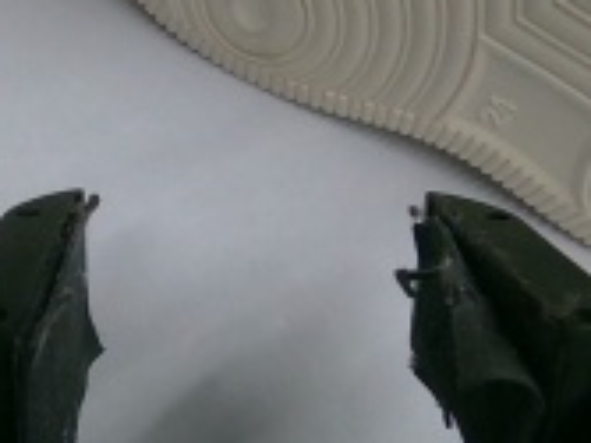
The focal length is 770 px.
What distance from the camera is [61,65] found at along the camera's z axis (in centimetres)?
16.1

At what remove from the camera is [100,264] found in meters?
0.138

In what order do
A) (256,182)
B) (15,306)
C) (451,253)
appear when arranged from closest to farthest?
(15,306) < (451,253) < (256,182)

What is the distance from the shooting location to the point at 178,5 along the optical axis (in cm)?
16.3

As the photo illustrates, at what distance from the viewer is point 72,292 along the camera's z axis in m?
0.085

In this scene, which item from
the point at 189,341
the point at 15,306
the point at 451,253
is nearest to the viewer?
the point at 15,306

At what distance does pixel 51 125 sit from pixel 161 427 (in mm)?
66

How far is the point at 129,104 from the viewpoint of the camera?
0.523 ft

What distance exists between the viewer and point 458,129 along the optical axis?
0.511ft

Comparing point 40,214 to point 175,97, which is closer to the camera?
point 40,214

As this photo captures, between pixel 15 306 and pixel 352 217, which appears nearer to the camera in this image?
pixel 15 306

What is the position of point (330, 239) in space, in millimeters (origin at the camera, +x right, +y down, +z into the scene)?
(6, 3, 154)

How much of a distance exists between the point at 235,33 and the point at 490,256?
0.294 feet

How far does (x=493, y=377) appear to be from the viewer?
0.080 m

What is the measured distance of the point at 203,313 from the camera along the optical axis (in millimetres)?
138

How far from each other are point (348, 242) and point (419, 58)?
0.037 metres

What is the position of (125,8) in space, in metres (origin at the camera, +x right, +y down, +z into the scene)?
(-0.040, -0.049, 0.175)

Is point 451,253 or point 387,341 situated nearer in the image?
point 451,253

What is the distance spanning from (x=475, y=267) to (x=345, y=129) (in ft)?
0.268

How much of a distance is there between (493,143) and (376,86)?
25 mm

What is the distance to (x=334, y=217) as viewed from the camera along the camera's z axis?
15.7 centimetres

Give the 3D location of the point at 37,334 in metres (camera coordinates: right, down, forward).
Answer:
(-0.025, 0.011, 0.072)

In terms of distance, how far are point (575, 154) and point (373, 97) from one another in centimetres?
3.9
